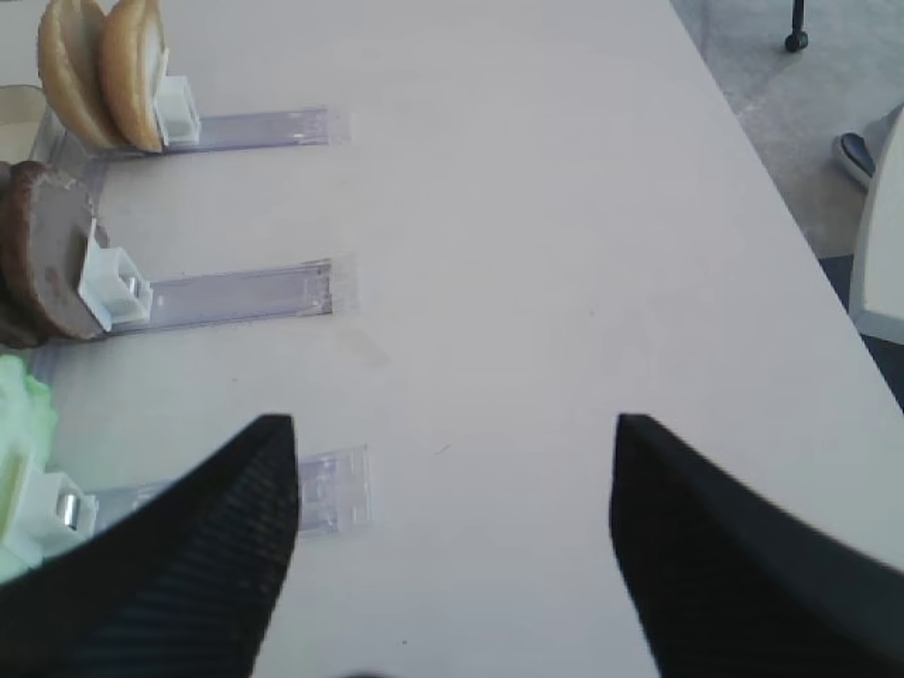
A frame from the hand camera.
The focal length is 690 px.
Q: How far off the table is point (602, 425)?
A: It's 0.0 centimeters up.
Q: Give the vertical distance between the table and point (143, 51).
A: It's 7.7 centimeters up.
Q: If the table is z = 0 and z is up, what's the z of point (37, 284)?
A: It's 7.3 centimeters up.
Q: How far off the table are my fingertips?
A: The tips are 19.9 centimeters up.
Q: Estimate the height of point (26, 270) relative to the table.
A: Its height is 8.0 centimeters.
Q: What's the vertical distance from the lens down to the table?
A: The camera is at 31.3 centimeters.
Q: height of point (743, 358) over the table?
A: It's 0.0 centimeters up.
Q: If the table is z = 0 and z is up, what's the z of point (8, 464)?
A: It's 5.8 centimeters up.
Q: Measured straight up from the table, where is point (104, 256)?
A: Its height is 4.3 centimeters.
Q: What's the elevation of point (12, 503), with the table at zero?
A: It's 5.9 centimeters up.
